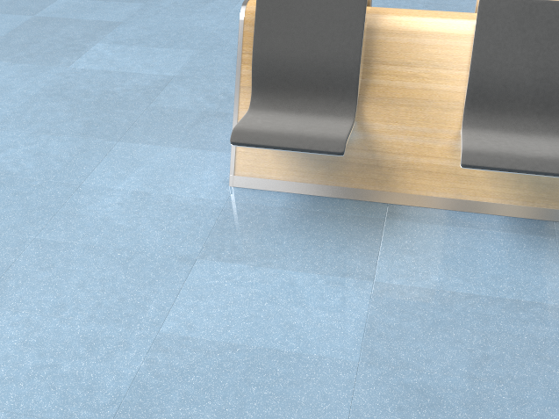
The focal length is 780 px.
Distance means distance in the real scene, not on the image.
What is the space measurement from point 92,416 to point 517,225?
6.71ft

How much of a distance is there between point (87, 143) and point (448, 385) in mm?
2432

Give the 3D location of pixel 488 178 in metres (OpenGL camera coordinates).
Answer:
(0.94, 0.14, -3.55)

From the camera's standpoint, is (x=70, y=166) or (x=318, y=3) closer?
(x=318, y=3)

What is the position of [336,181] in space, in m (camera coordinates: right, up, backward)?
(0.27, 0.13, -3.68)

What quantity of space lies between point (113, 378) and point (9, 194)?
57.3 inches

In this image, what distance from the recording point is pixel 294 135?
332cm

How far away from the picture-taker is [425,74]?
353 cm

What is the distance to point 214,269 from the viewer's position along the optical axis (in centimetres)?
318

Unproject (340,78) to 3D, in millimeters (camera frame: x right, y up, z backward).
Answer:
(274, 584, -3540)

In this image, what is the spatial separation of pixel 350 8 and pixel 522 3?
0.72 m

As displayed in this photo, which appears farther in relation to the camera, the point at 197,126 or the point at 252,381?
the point at 197,126

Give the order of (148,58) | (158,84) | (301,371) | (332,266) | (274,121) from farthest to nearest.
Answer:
1. (148,58)
2. (158,84)
3. (274,121)
4. (332,266)
5. (301,371)

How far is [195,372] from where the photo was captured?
8.69ft

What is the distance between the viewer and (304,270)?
3182 millimetres

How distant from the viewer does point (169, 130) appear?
433 cm

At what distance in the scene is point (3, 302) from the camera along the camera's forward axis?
9.75ft

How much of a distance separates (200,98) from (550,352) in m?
2.69

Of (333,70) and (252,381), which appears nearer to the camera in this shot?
(252,381)

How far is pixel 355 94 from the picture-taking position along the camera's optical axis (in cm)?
356

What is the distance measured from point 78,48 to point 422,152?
2915mm

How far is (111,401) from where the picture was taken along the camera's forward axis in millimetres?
2519

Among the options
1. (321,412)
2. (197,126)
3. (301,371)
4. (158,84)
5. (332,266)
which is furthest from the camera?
(158,84)
